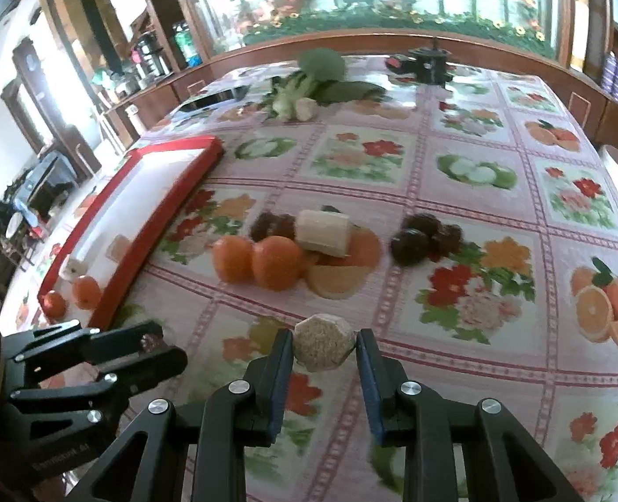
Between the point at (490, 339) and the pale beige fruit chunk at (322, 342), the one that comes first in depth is the pale beige fruit chunk at (322, 342).
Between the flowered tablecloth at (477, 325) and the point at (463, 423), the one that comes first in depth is the point at (463, 423).
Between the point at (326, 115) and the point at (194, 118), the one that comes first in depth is the point at (326, 115).
